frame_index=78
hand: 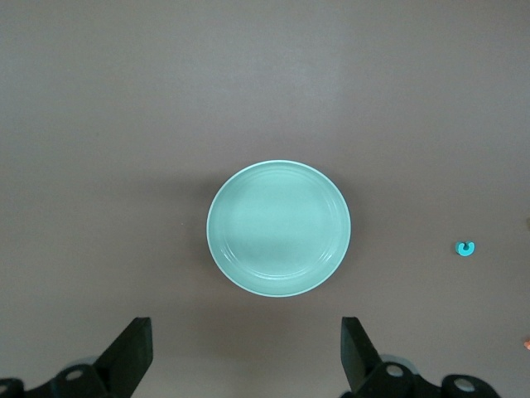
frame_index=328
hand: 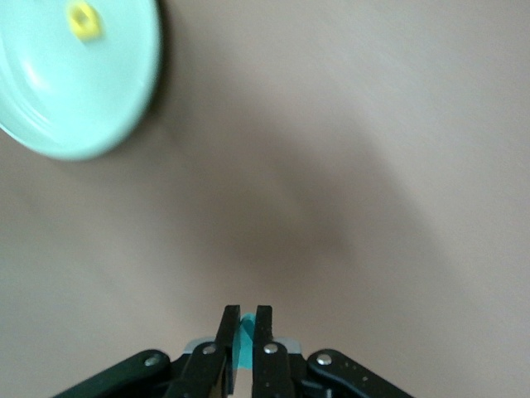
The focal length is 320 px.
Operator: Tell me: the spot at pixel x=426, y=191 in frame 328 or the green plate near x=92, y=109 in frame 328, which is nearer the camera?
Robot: the spot at pixel x=426, y=191 in frame 328
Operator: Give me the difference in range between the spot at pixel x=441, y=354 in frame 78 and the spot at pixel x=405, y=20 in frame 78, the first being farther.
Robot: It's 11.4 cm deeper.
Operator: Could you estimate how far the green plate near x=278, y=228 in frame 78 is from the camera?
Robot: Maybe 46.3 cm.
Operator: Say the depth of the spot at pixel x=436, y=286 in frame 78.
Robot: That's 49.2 cm.
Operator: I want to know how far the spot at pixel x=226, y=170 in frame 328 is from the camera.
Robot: That's 27.2 cm.
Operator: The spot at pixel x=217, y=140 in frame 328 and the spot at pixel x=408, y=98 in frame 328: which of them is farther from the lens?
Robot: It would be the spot at pixel x=217, y=140 in frame 328.
